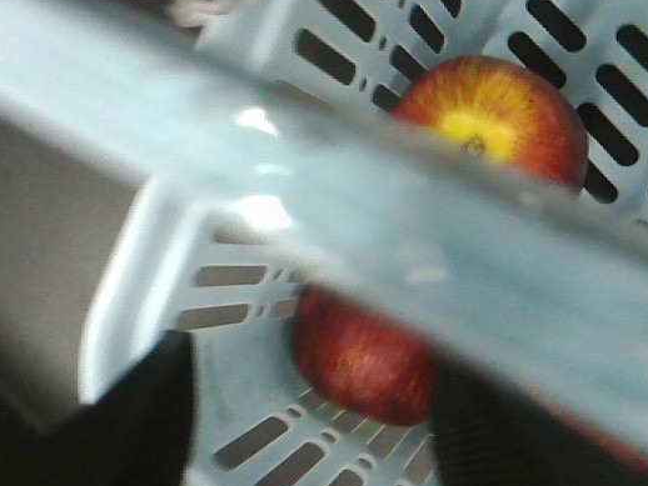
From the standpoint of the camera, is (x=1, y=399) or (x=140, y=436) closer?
(x=140, y=436)

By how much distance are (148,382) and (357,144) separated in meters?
0.061

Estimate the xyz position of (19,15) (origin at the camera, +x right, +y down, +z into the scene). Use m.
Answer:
(-0.036, -0.027, 0.073)

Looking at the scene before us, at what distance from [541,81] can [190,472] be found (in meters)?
0.189

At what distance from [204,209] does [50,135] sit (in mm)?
276

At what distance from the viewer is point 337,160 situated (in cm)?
6.9

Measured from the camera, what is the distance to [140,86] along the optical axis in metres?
0.068

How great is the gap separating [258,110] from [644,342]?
0.052 metres

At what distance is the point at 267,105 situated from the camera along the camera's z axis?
8.5cm

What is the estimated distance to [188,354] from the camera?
111 mm

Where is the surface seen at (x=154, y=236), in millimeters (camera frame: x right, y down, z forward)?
(-52, -2, 191)

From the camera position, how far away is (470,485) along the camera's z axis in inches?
3.94

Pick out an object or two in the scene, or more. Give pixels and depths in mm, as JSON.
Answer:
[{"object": "blurred basket handle", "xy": [419, 245], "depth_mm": 61}]

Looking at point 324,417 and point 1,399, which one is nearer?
point 324,417

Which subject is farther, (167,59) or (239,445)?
(239,445)

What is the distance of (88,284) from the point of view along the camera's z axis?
0.398 m

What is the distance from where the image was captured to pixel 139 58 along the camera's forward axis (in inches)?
2.71

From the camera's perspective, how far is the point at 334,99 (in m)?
0.211
